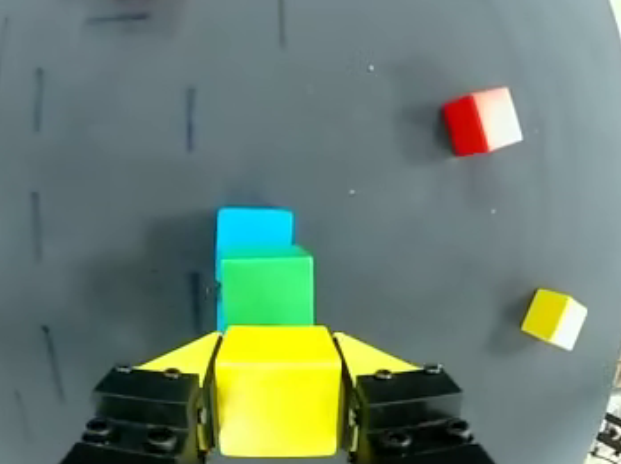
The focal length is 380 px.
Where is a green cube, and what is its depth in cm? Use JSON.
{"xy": [266, 281], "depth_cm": 11.9}
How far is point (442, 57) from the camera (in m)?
0.194
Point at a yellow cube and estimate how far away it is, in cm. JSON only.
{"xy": [278, 374], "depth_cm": 8.3}
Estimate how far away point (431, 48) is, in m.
0.193
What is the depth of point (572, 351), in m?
0.209
